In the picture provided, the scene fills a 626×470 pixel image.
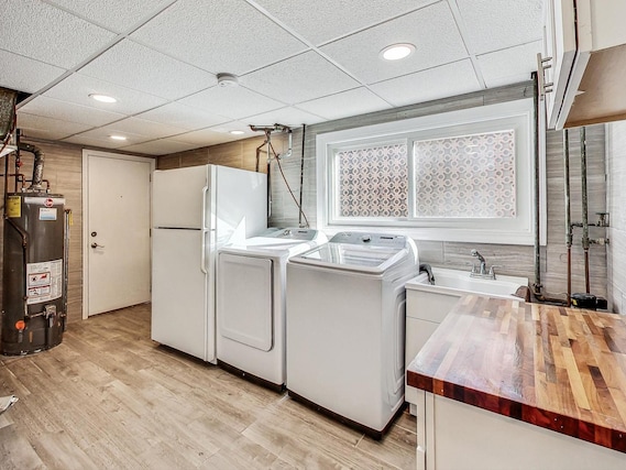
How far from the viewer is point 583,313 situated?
1.26 meters

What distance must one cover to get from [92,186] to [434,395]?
4649 millimetres

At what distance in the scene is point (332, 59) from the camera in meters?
1.88

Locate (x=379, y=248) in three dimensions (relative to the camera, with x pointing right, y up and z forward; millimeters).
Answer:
(481, -97, 2430)

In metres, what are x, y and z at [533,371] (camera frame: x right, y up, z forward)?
(0.53, -0.33, 0.81)

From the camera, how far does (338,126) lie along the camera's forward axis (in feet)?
10.1

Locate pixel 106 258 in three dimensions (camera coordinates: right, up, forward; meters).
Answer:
(-2.77, -0.31, 4.24)

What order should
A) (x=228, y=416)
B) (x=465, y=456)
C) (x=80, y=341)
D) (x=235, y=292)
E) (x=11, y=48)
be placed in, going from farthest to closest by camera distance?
(x=80, y=341) → (x=235, y=292) → (x=228, y=416) → (x=11, y=48) → (x=465, y=456)

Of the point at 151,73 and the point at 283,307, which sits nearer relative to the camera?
the point at 151,73

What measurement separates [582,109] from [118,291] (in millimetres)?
4989

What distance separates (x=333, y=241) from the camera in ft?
9.14

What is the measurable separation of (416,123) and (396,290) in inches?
54.5

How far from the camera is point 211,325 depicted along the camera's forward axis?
285 centimetres

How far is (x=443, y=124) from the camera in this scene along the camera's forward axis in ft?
8.31

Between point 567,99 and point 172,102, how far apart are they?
2522mm

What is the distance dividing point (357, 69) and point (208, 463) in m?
2.40

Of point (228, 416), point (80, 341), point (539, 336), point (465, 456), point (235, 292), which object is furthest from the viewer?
point (80, 341)

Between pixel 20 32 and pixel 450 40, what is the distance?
2.13m

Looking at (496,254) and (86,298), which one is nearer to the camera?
(496,254)

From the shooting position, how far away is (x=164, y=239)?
3.10 m

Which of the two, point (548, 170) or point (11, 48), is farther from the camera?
point (548, 170)

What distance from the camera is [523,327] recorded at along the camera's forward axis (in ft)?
3.62

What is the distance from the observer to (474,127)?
2.45m
